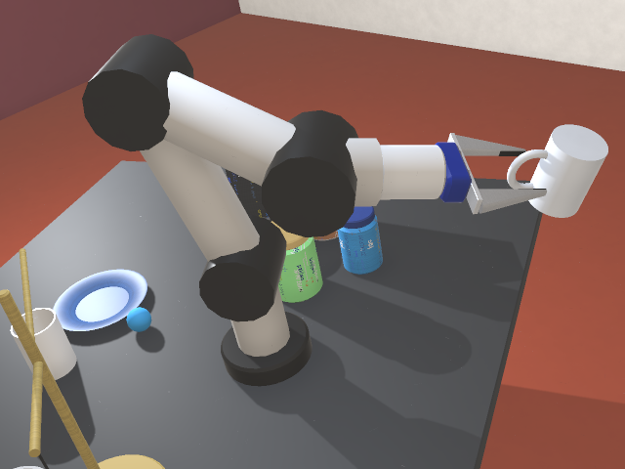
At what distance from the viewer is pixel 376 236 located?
1.19 metres

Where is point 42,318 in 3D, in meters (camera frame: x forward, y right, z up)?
(1.141, -0.424, -0.131)

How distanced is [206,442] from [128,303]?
0.37 meters

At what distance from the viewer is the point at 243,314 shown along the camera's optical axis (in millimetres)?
977

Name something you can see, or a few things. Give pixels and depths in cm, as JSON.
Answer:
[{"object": "ball", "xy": [139, 319], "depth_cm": 116.6}, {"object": "mug", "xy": [562, 169], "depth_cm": 83.4}]

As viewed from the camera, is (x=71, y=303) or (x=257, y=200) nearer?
(x=71, y=303)

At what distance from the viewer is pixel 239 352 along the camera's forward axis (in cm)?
105.7

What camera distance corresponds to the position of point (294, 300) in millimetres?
1176

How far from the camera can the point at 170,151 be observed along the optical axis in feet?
2.84

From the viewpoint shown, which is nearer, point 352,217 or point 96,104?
point 96,104

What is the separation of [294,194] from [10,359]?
2.228ft

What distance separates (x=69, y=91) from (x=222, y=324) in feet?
11.03

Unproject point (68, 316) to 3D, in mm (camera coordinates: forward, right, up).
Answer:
(1244, -417, -140)

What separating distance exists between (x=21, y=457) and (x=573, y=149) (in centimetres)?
82.8

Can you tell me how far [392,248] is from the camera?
1264 millimetres

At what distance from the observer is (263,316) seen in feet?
3.29

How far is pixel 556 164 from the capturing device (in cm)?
83.8

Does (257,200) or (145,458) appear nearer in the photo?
(145,458)
